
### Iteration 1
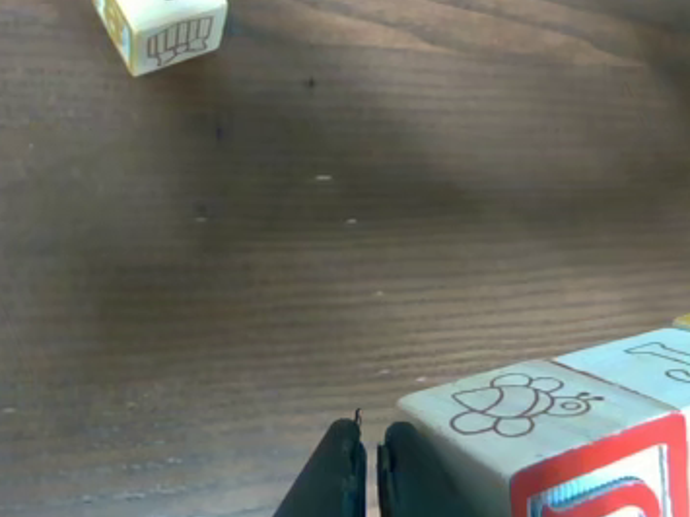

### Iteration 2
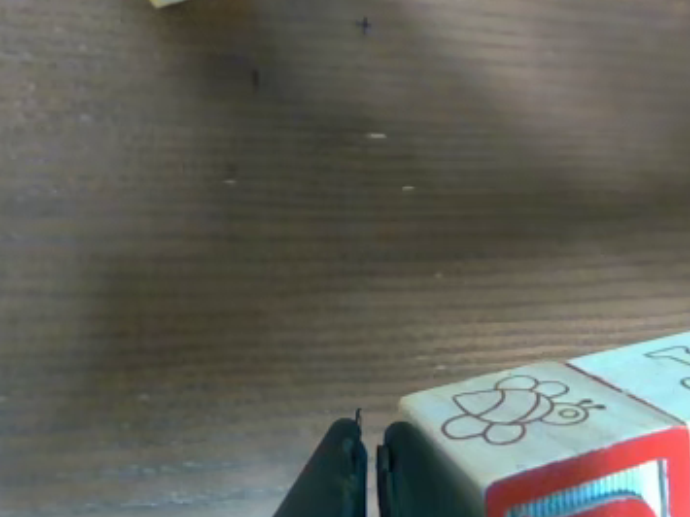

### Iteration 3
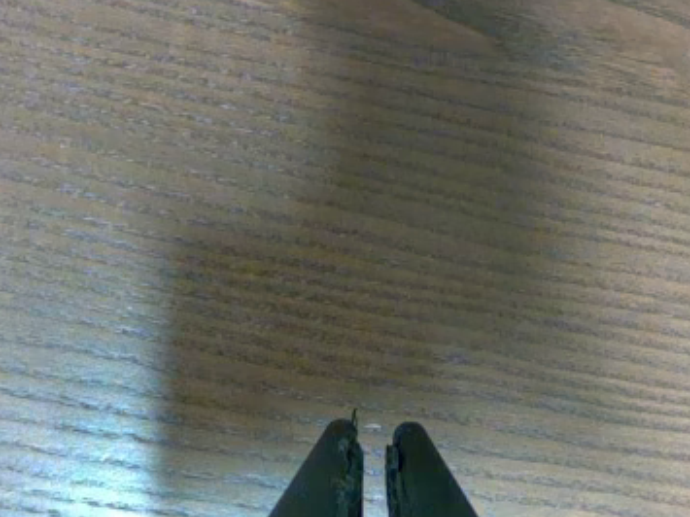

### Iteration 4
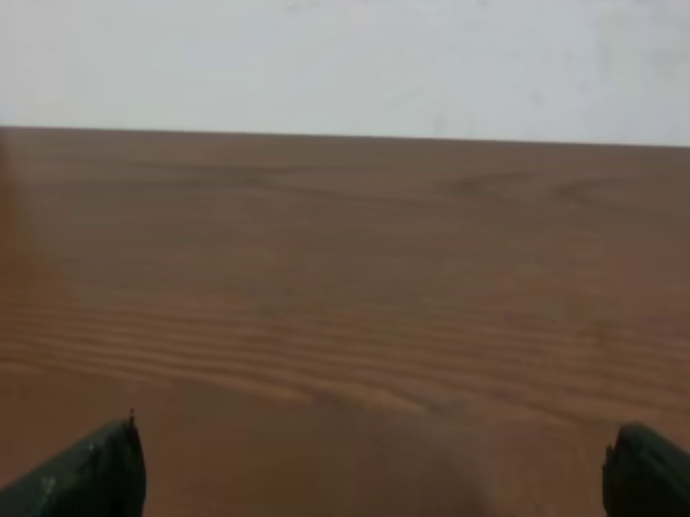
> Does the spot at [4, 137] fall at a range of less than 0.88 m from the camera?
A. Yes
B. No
A
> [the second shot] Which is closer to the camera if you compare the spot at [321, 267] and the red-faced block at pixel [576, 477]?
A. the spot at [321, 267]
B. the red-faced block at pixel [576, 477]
B
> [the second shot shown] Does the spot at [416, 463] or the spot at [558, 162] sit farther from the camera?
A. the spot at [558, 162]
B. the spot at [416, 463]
A
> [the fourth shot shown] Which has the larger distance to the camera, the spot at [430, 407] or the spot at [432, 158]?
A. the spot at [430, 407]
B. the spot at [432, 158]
B
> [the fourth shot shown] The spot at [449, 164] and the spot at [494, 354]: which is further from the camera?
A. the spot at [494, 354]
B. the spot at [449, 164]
B
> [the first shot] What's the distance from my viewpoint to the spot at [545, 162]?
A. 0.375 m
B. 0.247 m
B
